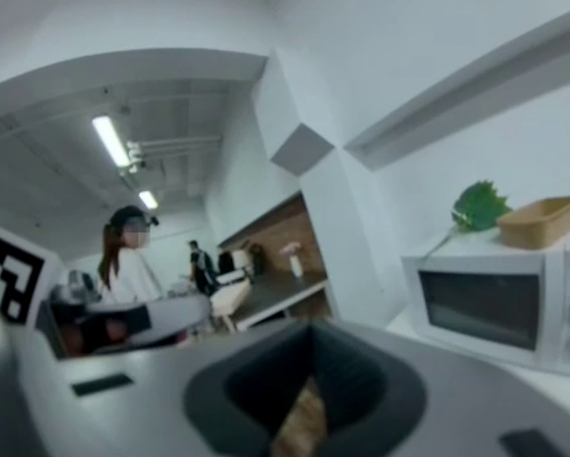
<question>I want to know how far pixel 258,295 is from the camera. Use cm. Leave out the unit.</question>
<answer>167</answer>
<question>If you stretched a string from pixel 223,245 straight to pixel 247,322, how long would it be? Use cm. Leave out the unit.</question>
<answer>438</answer>
<question>In the actual world, pixel 359,299 is how far from pixel 258,295? Use cm. Leave out the unit.</question>
<answer>91</answer>
<question>When you look at this photo, can you tell me which of the two, pixel 327,231 or pixel 223,245, is positioned farther away from the camera that took it?</question>
<answer>pixel 223,245</answer>
<question>Check whether pixel 269,267 lies at a greater depth than pixel 478,226. Yes or no?</question>
<answer>Yes.</answer>
<question>distance from camera to pixel 359,299? Use cm. Leave out the unit.</question>
<answer>104</answer>
<question>How far away does pixel 247,322 sit from the point where this was shot? Use cm. Leave out the unit.</question>
<answer>122</answer>
